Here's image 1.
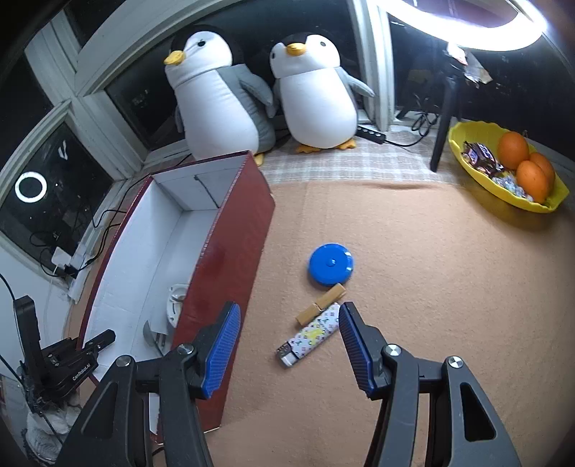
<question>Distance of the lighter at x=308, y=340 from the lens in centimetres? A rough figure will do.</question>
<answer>21</answer>
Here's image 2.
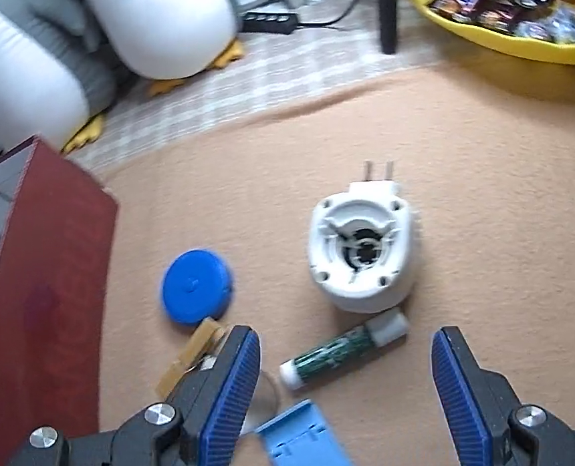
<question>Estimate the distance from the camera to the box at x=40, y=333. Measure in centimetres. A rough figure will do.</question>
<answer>23</answer>
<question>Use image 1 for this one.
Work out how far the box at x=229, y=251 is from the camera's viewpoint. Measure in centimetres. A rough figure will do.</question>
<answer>21</answer>
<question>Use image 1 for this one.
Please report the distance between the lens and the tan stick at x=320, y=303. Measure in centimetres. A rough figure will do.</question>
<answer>23</answer>
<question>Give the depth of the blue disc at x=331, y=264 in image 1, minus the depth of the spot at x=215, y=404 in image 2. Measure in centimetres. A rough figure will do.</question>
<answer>16</answer>
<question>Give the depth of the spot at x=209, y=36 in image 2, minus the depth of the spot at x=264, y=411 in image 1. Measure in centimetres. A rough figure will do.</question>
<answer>15</answer>
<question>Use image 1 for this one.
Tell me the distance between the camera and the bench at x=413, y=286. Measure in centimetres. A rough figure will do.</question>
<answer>22</answer>
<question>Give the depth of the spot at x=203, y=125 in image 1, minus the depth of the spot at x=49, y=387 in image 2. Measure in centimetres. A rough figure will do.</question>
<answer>10</answer>
